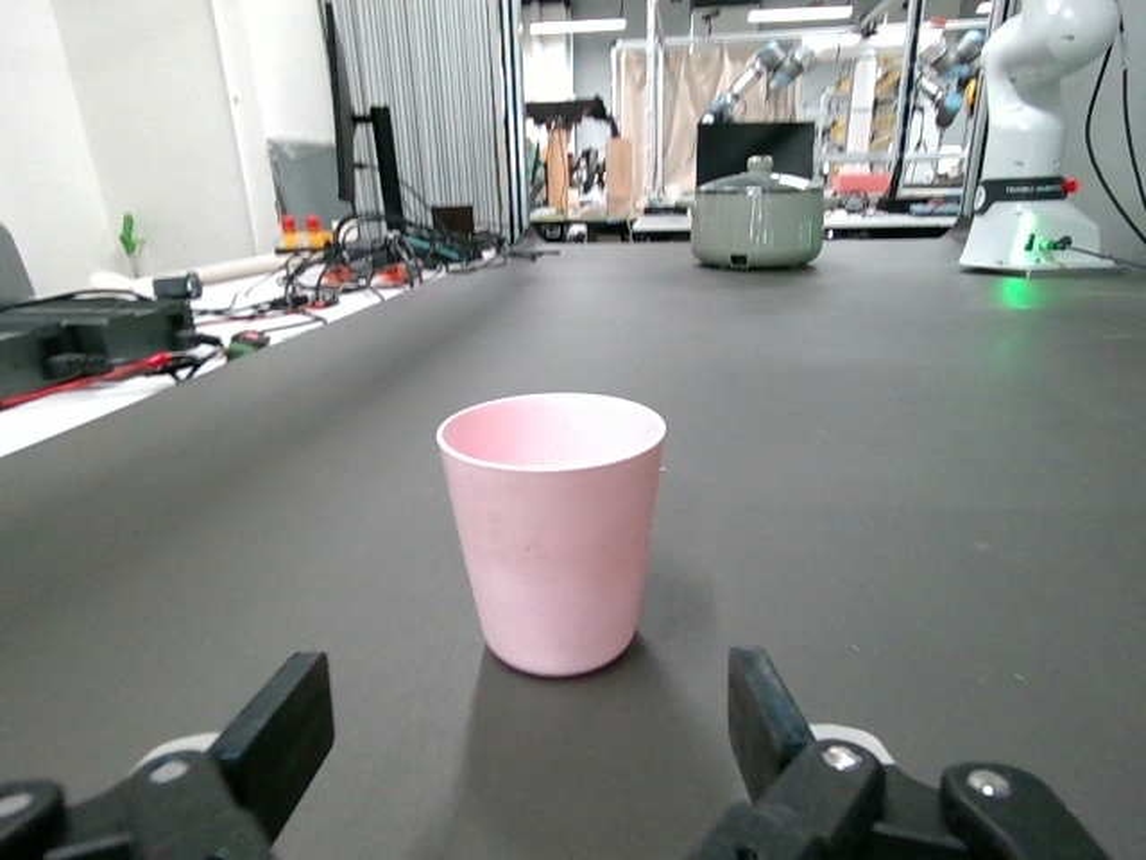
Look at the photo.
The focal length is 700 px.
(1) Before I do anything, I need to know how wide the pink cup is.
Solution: 63 mm wide.
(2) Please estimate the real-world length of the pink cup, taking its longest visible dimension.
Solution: Roughly 101 mm at its longest.
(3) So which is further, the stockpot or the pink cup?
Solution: The stockpot is further.
